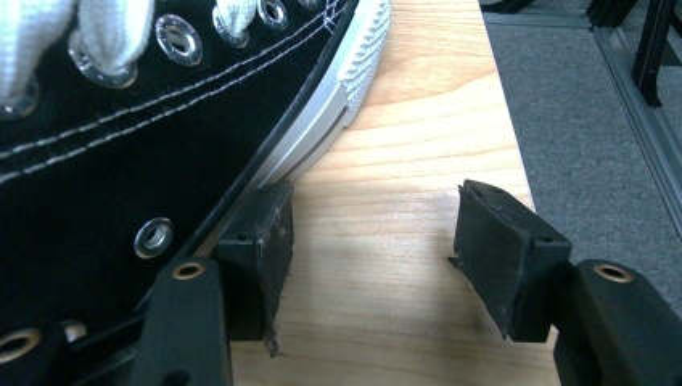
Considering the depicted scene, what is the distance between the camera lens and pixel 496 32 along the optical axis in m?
1.094

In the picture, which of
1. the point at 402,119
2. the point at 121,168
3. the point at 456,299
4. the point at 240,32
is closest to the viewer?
the point at 121,168

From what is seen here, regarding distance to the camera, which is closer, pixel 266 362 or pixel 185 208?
pixel 185 208

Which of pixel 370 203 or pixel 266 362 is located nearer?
pixel 266 362

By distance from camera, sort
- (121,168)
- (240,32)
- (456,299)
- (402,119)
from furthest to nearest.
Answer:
(402,119), (456,299), (240,32), (121,168)

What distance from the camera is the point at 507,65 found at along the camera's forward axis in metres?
1.021

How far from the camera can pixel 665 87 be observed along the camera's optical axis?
97.9 centimetres

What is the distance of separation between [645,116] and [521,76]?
33.0cm

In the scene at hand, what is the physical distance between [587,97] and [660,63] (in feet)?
0.695

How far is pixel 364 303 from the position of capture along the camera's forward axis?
100 mm

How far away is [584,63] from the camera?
102.5 cm

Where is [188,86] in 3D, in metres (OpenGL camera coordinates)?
(-0.029, 0.021, -0.068)

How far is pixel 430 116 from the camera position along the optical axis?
5.33 inches

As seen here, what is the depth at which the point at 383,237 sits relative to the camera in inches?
4.34

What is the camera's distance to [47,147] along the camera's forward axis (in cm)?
4.8

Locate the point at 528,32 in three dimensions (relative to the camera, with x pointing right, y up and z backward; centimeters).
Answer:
(59.6, 50.8, -109.3)

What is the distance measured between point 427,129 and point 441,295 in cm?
6.2

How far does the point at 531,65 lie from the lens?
102.0 cm

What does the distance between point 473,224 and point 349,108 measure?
2.32 inches

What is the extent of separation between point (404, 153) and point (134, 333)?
0.320 ft

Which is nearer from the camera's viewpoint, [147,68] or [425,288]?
[147,68]

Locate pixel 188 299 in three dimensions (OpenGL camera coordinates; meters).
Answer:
(-0.023, -0.016, -0.052)

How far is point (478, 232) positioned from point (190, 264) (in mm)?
62
